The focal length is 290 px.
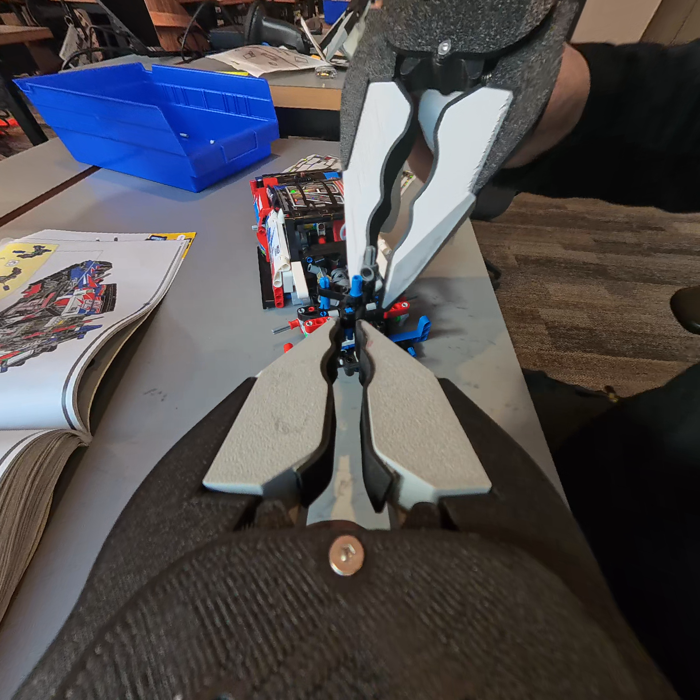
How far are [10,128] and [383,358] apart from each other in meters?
3.886

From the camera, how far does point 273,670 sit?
3.9 cm

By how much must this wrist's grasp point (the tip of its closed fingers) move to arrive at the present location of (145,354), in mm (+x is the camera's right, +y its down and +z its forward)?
(-166, 19, 87)

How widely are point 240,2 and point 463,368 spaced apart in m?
5.372

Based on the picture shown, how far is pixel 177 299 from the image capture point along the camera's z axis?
0.282 meters

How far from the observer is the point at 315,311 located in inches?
9.34

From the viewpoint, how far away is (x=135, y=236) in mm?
350

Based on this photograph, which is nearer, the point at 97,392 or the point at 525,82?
the point at 525,82

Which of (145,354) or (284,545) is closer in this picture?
(284,545)

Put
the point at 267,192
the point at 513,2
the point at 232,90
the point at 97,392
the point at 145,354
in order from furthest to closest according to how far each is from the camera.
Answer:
the point at 232,90, the point at 267,192, the point at 145,354, the point at 97,392, the point at 513,2

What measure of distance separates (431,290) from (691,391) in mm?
199

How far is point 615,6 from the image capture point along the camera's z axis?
3370mm

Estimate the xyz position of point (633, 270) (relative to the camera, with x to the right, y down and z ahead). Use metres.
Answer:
(1.442, -0.403, 1.494)

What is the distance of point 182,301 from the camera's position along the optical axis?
0.280 m

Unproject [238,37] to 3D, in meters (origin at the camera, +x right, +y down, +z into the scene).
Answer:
(-0.287, -0.806, 0.758)

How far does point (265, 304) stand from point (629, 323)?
1603mm

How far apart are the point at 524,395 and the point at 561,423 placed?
130 millimetres

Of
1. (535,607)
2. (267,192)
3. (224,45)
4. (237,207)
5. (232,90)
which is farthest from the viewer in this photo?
(224,45)

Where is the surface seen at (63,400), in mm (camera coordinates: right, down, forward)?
(-173, 31, 178)

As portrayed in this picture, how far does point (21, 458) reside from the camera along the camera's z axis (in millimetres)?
148

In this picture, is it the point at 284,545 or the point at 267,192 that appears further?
the point at 267,192

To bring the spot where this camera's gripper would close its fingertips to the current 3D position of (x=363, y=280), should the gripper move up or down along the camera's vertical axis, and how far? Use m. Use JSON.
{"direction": "up", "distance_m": 0.018}

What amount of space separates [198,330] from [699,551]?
0.345 m

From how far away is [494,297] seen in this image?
11.65 inches

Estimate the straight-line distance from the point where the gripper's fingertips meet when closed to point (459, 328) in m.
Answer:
0.152

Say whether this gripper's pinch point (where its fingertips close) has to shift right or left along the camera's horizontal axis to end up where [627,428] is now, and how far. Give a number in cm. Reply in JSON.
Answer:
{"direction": "right", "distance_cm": 21.1}

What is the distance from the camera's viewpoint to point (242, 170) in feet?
1.601
